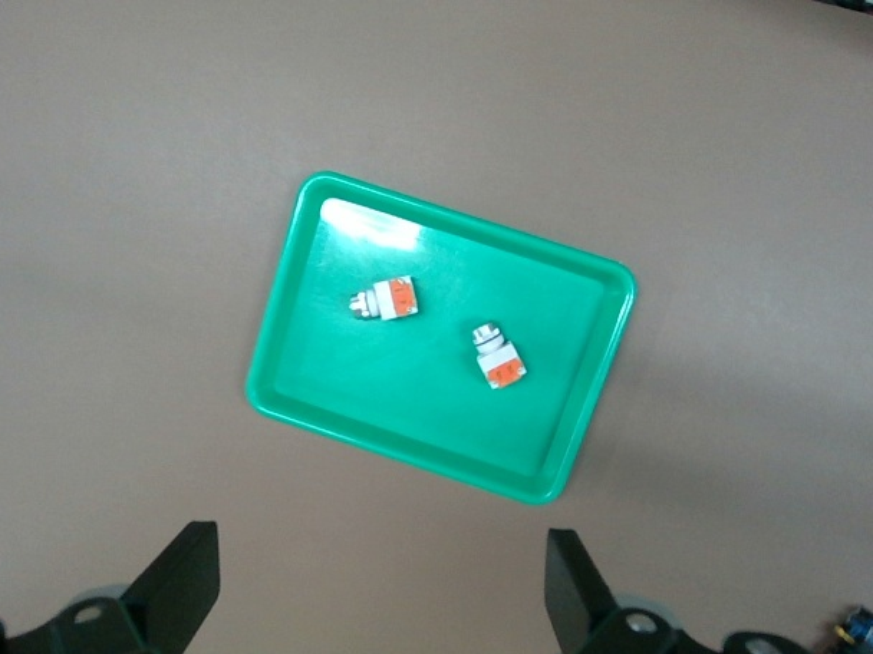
**How far from the tips of my gripper is the green tray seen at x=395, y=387?**
Close to 0.417 metres.

